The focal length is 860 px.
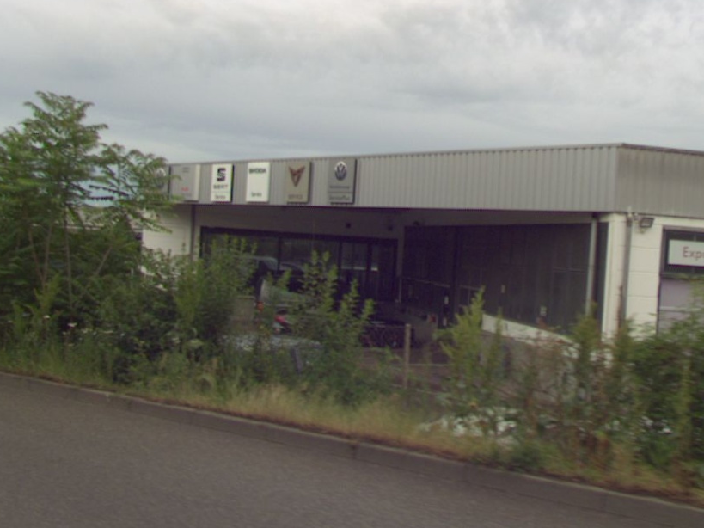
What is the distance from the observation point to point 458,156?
20855 mm

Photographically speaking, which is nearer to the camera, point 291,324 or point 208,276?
point 291,324

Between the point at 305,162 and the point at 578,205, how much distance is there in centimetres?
945

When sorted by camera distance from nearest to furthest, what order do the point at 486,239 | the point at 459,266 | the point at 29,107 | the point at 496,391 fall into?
1. the point at 29,107
2. the point at 496,391
3. the point at 486,239
4. the point at 459,266

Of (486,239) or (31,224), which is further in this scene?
(486,239)

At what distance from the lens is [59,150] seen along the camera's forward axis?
11.2 meters

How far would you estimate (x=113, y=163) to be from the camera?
449 inches

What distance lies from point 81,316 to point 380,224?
23.2 metres

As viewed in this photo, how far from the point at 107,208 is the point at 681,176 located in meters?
12.1

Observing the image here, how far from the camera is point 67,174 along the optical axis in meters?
10.8

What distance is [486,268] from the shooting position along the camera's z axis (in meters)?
25.5

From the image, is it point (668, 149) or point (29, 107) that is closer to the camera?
point (29, 107)

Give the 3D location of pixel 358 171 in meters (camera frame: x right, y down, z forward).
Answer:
(0.18, -2.48, 23.60)

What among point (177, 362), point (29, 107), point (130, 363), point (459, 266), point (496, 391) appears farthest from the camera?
point (459, 266)

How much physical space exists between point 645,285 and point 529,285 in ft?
13.6

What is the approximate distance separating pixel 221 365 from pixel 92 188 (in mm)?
3223

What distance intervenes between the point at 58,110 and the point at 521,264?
45.3 feet

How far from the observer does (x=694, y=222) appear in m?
18.1

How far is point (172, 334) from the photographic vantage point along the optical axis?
31.5ft

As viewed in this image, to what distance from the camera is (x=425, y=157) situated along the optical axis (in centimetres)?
2180

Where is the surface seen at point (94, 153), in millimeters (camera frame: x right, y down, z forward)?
(-3481, -1456, 11682)

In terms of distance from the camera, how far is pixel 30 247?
11979 millimetres

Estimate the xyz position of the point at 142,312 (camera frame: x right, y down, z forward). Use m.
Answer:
(-2.51, 0.56, 10.36)
